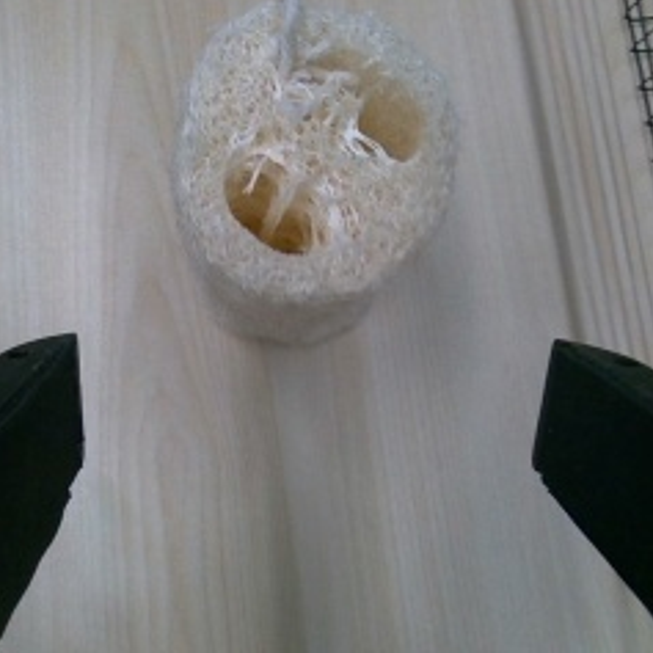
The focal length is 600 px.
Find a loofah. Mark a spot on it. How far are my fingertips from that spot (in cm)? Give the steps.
Where the fingertips would meet: pixel (296, 368), depth: about 11.2 cm
Loofah: pixel (312, 158), depth: about 12.2 cm
Ahead = object depth - fingertip depth = 12.2 - 11.2 = 1.0 cm
Right of the fingertips: about 0.4 cm
Down from the fingertips: about -4.2 cm
Total distance = sqrt(ahead^2 + right^2 + down^2) = sqrt(1.0^2 + 0.4^2 + (-4.2)^2) = 4.3 cm
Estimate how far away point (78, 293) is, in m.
0.197
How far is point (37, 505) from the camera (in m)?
0.082
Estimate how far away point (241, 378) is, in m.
0.194
